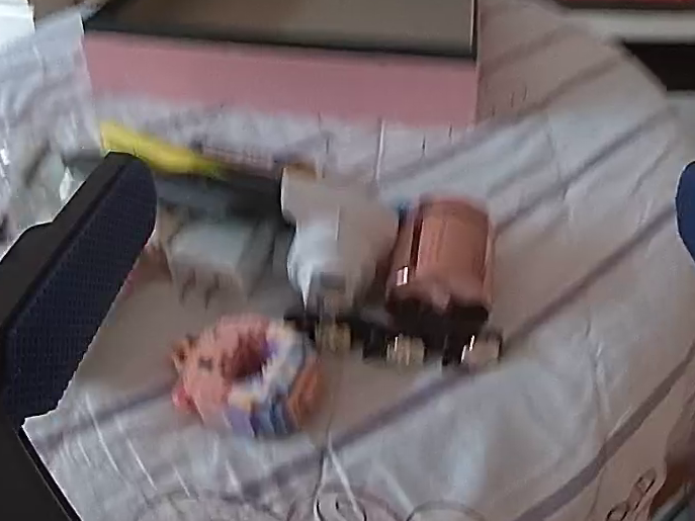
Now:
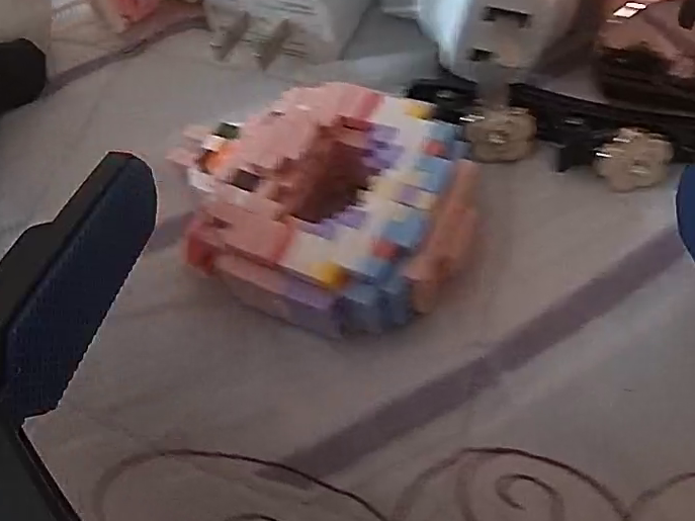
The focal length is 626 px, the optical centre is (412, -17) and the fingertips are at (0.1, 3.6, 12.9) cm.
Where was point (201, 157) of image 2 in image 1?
[179, 353]
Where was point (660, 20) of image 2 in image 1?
[422, 282]
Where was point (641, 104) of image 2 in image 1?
[411, 324]
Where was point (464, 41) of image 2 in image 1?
[312, 295]
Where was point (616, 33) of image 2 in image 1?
[396, 291]
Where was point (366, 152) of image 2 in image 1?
[263, 349]
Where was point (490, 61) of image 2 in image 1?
[326, 304]
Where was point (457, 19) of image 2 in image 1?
[307, 285]
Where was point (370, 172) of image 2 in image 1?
[266, 358]
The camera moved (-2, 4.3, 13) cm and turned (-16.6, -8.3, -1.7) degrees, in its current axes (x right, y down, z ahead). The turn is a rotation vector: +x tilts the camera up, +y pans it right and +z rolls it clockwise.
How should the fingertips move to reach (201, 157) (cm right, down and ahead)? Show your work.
Match in image 1: (179, 353)
Lens distortion: too large to triangulate
Depth by eye ≈ 12.5 cm
Right of the camera ≈ -4.5 cm
Down from the camera ≈ 3.7 cm
From the fingertips = (right, down, depth) - fingertips = (-4.5, 3.7, 12.5) - (0.1, 3.6, 12.9) = (-4.6, 0.1, -0.4) cm
Would closing now pinch that exact spot? maybe
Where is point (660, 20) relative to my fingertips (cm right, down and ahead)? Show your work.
Match in image 1: (422, 282)
Lens distortion: too large to triangulate
Depth by eye ≈ 12.8 cm
Right of the camera ≈ 5.4 cm
Down from the camera ≈ 0.8 cm
From the fingertips = (right, down, depth) - fingertips = (5.4, 0.8, 12.8) - (0.1, 3.6, 12.9) = (5.3, -2.8, -0.1) cm
Would closing now pinch that exact spot? no
